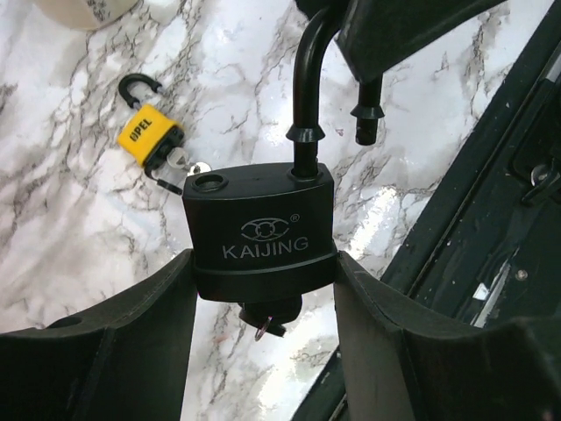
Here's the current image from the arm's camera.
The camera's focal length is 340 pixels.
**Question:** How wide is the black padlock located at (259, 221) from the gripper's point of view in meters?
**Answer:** About 0.050 metres.

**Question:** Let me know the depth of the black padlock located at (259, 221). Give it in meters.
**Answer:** Somewhere near 0.116 metres.

